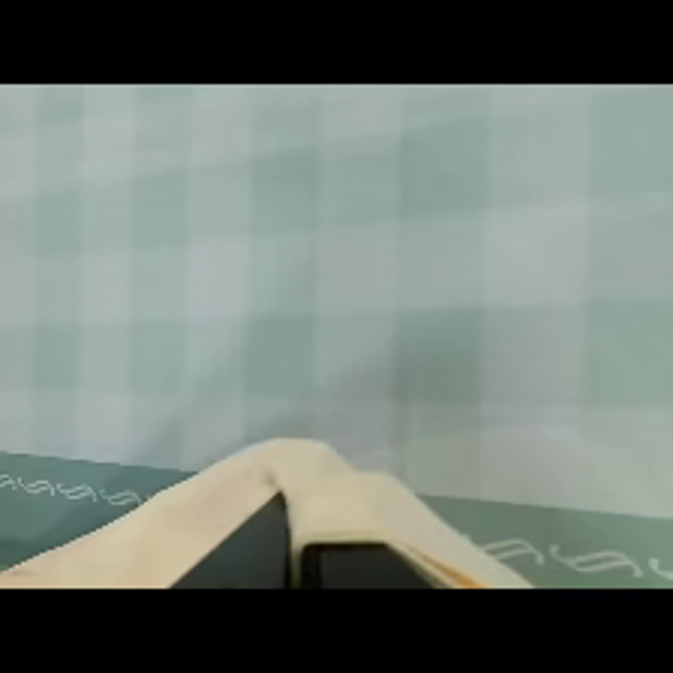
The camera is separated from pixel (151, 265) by 367 millimetres.
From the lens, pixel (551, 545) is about 261 millimetres away.
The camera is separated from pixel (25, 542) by 419 millimetres.
